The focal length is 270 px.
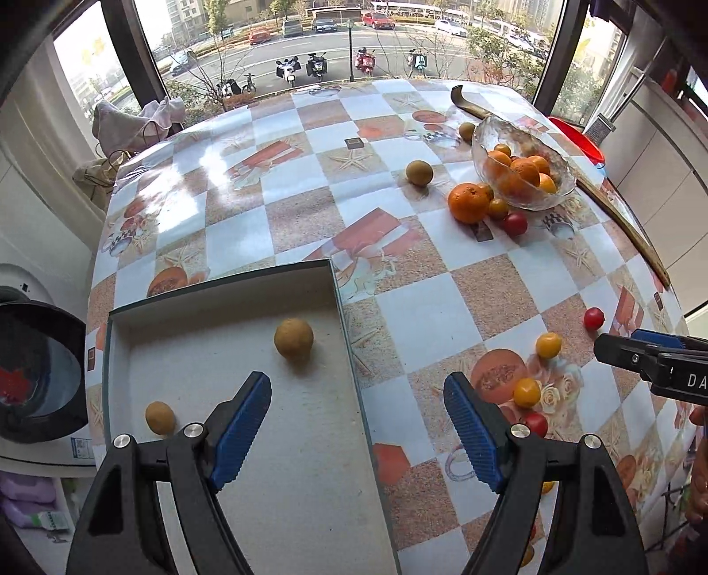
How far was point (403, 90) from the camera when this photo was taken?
0.338 meters

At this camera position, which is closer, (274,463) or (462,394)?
(462,394)

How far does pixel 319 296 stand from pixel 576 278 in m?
0.252

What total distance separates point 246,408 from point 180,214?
26.8cm

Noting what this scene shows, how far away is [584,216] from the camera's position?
246 millimetres

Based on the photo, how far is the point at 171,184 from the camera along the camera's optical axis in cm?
27.5

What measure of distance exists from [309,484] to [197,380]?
0.113 metres

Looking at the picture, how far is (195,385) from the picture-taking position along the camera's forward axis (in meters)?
0.177

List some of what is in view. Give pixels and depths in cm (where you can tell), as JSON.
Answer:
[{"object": "washing machine", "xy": [27, 363]}, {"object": "shallow grey box", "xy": [287, 450], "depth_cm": 16.0}]

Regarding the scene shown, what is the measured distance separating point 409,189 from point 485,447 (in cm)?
24.2

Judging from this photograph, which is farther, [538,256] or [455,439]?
[538,256]

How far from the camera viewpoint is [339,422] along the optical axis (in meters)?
0.170

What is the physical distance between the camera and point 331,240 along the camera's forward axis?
0.229 meters

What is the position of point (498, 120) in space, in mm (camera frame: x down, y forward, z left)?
(-215, 238, -168)

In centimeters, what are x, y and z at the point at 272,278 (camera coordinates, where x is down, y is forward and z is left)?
(-1.7, 18.6, 6.0)

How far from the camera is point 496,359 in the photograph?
0.609ft

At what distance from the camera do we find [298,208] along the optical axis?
0.244 m

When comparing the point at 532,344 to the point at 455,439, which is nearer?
the point at 455,439
